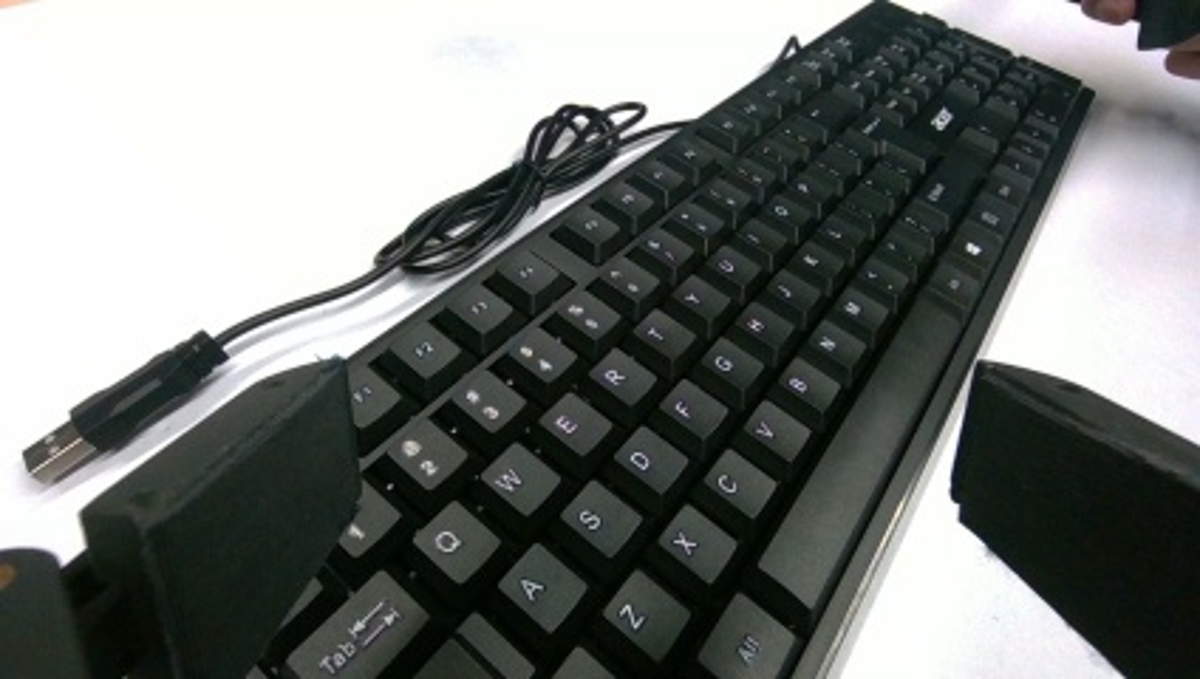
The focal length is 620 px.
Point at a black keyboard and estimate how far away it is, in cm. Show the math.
Position in the image: (652, 408)
Edge pixels: (466, 280), (910, 487)
Size in pixels = √((910 - 466)² + (487 - 280)²) = 490 px
Real size ≈ 12.9 cm
Depth = focal length × real size / size in pixels = 620 × 12.9 / 490 = 16.3 cm
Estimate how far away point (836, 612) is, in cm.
13.1
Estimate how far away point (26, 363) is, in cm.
16.1
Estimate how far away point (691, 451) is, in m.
0.150
